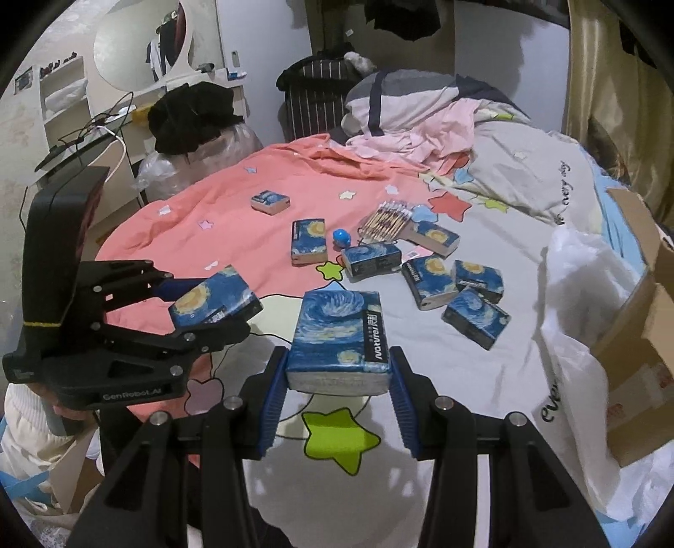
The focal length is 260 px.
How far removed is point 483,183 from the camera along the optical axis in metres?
0.45

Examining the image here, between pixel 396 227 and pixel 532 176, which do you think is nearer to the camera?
pixel 396 227

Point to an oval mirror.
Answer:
[126, 55]

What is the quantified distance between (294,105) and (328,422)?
3.735 feet

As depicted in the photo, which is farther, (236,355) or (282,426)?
(236,355)

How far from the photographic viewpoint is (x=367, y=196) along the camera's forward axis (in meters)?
0.44

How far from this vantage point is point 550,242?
294 millimetres

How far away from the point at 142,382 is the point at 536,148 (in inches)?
28.91

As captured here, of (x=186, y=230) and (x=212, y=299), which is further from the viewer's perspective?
(x=186, y=230)

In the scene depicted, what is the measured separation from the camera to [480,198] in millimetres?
458

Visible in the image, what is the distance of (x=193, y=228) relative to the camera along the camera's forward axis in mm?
423

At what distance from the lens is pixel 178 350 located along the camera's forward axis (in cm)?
11.9

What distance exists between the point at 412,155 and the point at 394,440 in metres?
0.61

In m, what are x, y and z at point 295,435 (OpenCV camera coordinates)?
(-0.034, 0.121, 0.186)

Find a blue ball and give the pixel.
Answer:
(342, 236)

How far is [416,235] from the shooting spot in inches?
13.38

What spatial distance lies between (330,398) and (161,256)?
369 mm

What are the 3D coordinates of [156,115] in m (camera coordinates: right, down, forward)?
(-0.430, -0.410, 0.396)

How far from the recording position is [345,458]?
171 mm
